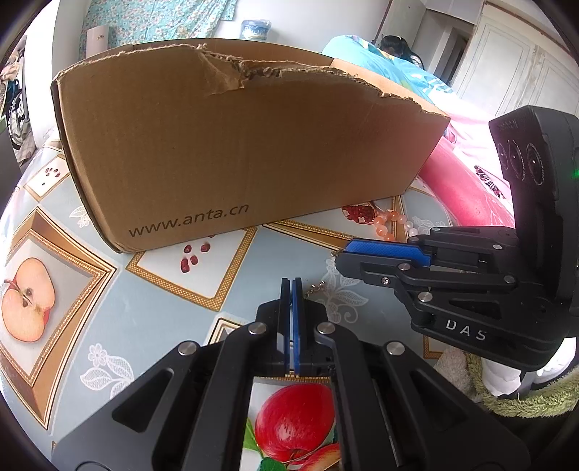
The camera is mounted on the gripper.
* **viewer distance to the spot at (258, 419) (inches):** 3
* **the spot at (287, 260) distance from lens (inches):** 6
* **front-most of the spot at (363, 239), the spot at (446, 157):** spot at (363, 239)
